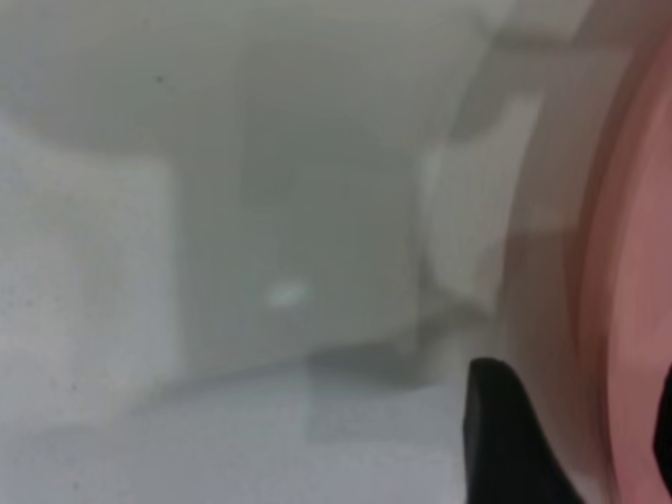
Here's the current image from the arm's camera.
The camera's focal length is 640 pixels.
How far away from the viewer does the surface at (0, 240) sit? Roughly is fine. 0.13 meters.
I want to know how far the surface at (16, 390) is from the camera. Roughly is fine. Depth: 0.13 meters.
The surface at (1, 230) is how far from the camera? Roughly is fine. 0.13 meters.
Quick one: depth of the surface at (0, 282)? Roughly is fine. The camera is 0.13 meters from the surface at (0, 282).
